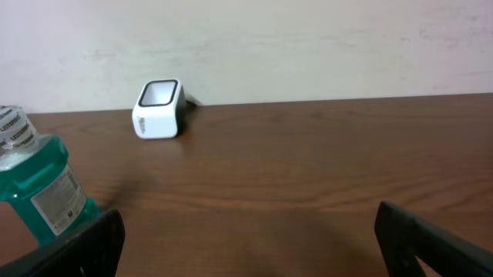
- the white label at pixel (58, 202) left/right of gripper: left
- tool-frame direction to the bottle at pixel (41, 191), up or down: down
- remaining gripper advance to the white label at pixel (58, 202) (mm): 135
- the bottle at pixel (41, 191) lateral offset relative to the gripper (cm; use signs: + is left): +19.9
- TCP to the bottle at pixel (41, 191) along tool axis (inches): 5.0
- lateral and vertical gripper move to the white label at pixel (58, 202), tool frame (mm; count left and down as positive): +196, +100
